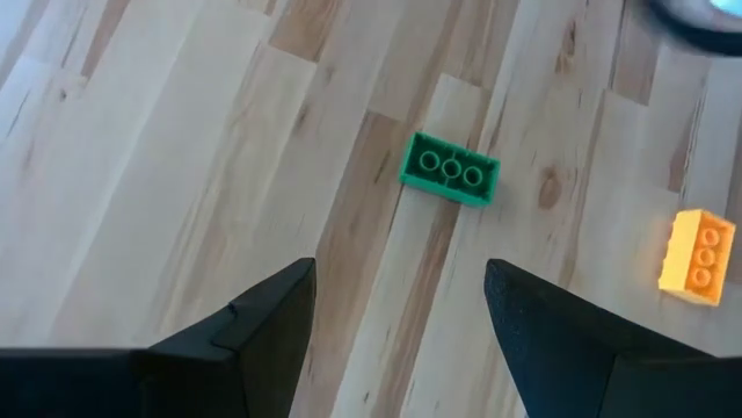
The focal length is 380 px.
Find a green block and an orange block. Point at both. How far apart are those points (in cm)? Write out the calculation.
Green block: pixel (446, 170), depth ≈ 26.3 cm
Orange block: pixel (699, 247), depth ≈ 27.7 cm
Difference in the image plane ≈ 20.0 cm
Depth difference = 27.7 − 26.3 = 1.4 cm
Straight-line distance = √(difference in the image plane² + depth difference²) = √(20.0² + 1.4²) = 20.0 cm
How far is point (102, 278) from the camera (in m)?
0.231
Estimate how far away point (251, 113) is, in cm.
25.8
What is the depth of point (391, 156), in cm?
27.0
